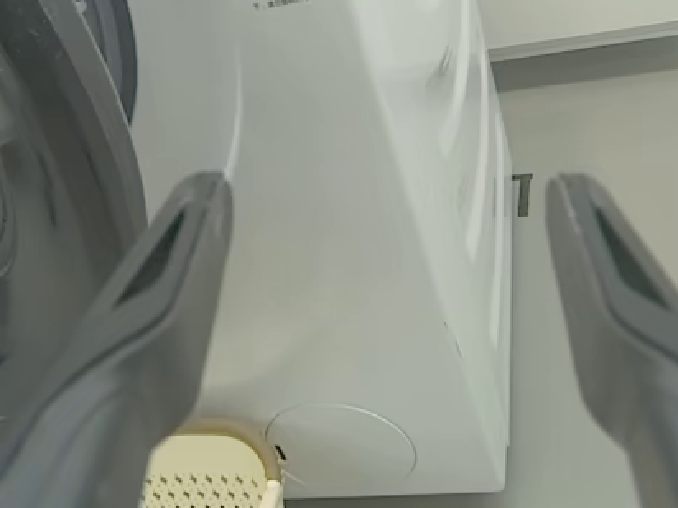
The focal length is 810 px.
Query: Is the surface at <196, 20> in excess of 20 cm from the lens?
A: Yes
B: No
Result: A
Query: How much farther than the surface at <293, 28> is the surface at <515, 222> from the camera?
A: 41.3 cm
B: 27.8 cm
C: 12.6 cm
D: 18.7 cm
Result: A
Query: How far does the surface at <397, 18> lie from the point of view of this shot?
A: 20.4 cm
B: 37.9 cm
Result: B
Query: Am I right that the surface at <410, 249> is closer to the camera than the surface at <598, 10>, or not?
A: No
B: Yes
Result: B
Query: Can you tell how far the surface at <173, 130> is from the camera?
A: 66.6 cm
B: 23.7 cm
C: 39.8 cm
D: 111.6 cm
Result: C
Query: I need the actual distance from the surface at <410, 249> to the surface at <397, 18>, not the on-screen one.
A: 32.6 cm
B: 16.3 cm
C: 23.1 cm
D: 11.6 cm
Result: D
